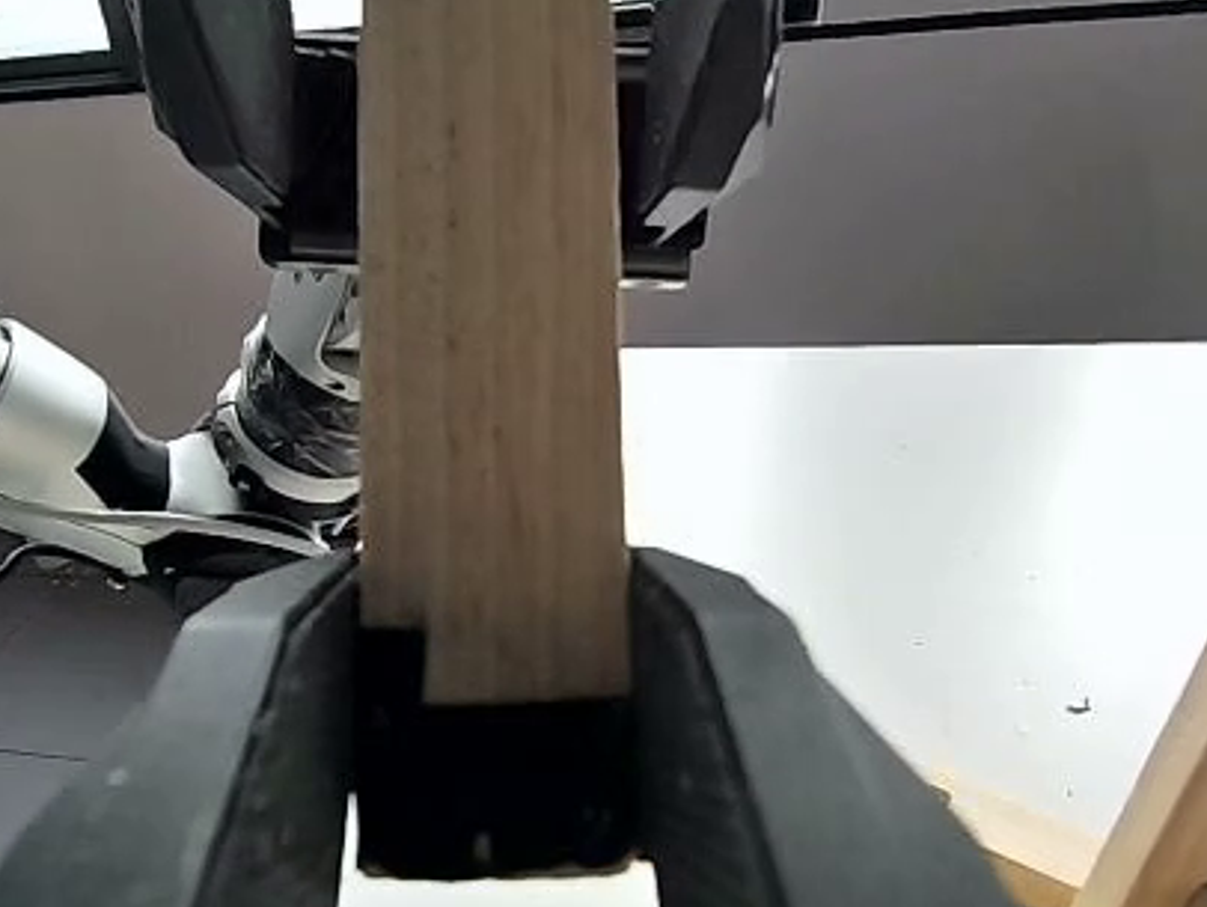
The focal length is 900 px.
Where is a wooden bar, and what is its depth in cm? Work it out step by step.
Position in the image: (486, 69)
Edges: (361, 226), (616, 226)
Apparent size = 616 - 361 = 255 px
Real size ≈ 2.9 cm
Depth = focal length · real size / apparent size = 900 · 2.9 / 255 = 10.2 cm
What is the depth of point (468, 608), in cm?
9.8
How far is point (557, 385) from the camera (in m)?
0.10
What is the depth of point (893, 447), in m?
0.66
